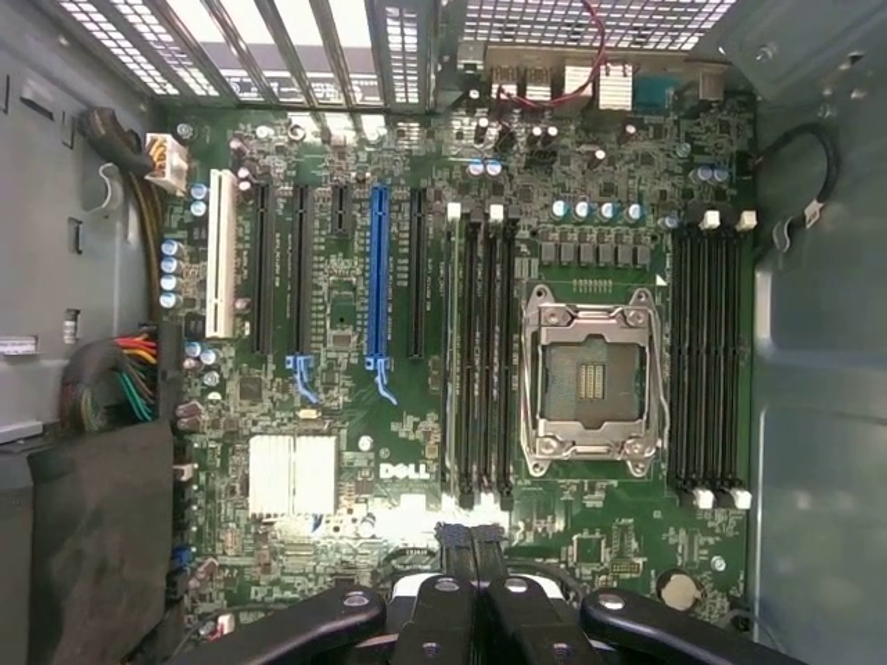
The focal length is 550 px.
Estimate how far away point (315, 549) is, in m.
0.29
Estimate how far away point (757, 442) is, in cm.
29.8
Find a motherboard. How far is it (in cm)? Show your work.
Pixel: (426, 308)
Opposite edges: (186, 350), (749, 358)
Apparent span = √((749 - 186)² + (358 - 350)²) = 563 px
Actual span ≈ 30.6 cm
Distance = focal length × actual span / apparent span = 550 × 30.6 / 563 = 29.9 cm
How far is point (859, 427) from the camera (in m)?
0.23
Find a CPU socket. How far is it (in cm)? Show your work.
Pixel: (589, 360)
Opposite edges: (591, 305), (591, 460)
Apparent span = 460 - 305 = 155 px
Actual span ≈ 8.4 cm
Distance = focal length × actual span / apparent span = 550 × 8.4 / 155 = 29.8 cm
